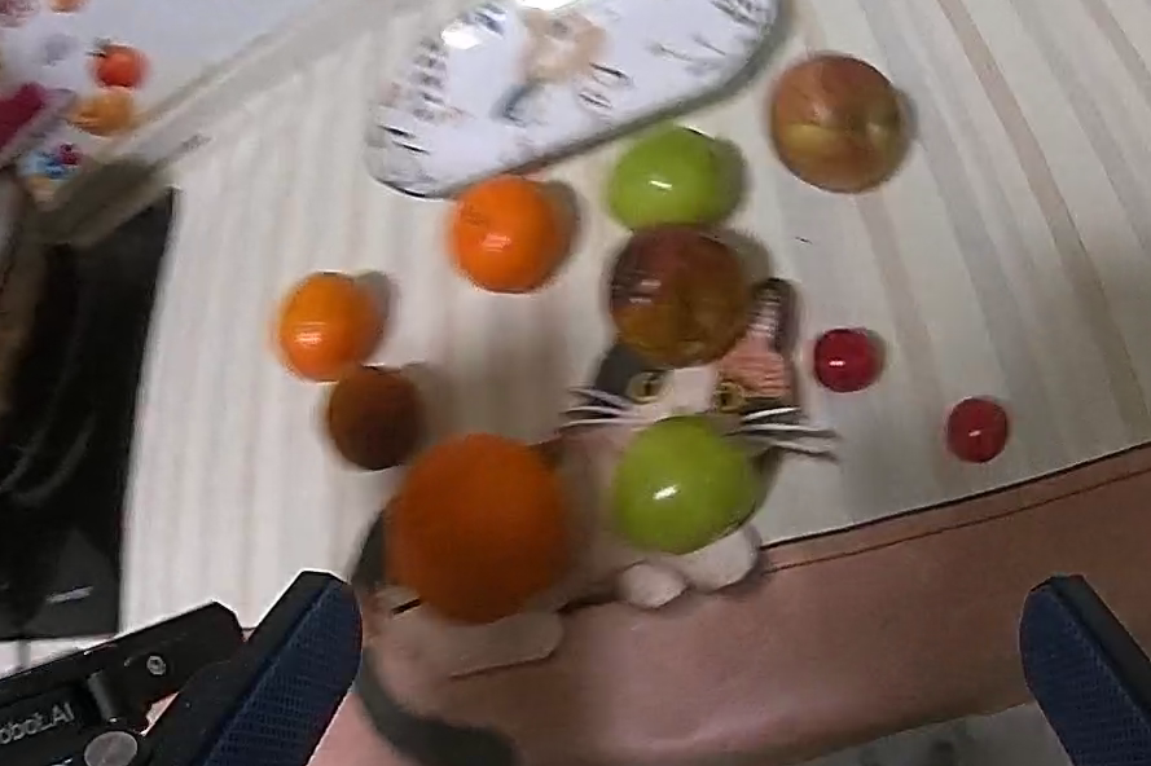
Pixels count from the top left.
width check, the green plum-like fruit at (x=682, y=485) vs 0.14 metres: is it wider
no
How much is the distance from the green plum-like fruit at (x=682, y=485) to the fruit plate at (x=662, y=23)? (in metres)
0.298 metres
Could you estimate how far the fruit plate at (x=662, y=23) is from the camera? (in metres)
0.466 metres
